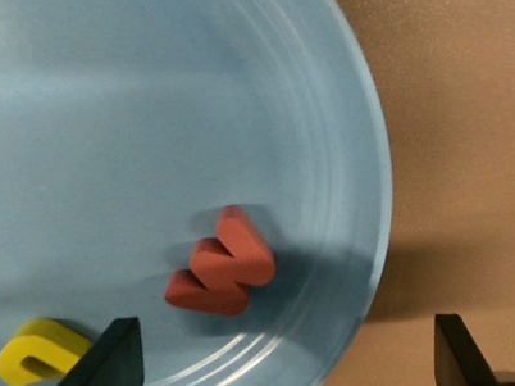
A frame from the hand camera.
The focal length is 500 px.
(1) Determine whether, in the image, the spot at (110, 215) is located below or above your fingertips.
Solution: Above.
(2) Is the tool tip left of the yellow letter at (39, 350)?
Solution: No.
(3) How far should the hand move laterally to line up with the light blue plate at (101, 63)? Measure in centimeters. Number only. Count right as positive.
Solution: -5.0
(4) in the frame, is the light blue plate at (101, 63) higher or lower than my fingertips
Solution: Higher.
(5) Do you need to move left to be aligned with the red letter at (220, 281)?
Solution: Yes.
